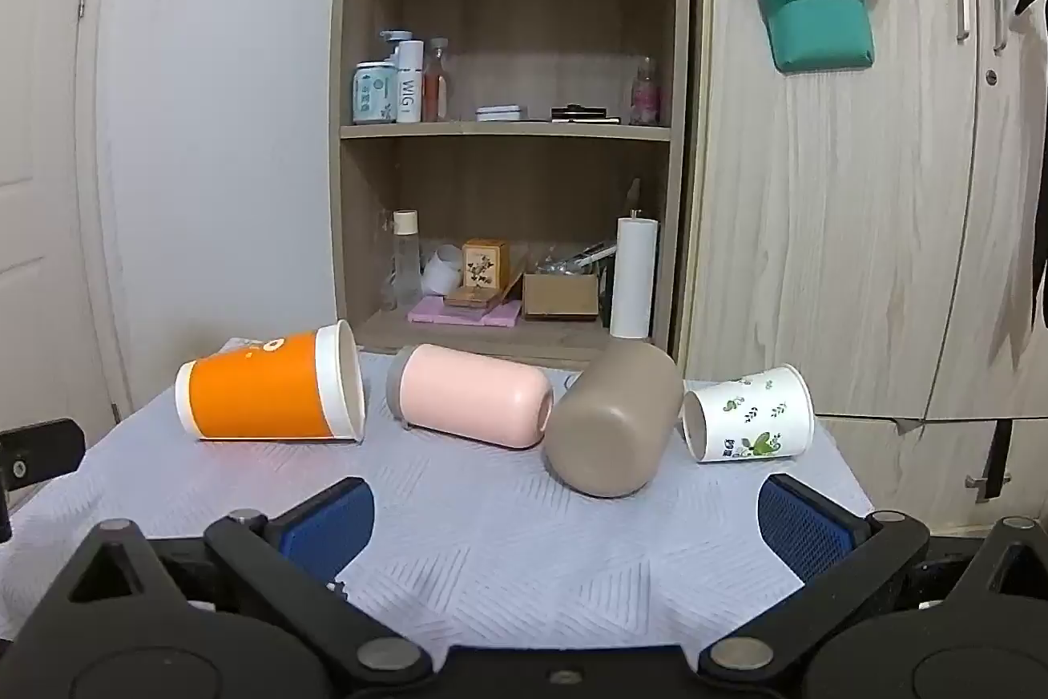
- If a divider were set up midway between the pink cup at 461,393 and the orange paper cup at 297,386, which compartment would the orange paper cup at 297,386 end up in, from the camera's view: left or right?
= left
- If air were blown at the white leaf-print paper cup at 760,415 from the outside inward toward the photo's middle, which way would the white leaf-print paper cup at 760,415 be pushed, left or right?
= left
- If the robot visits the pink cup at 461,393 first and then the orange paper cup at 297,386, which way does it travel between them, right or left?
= left
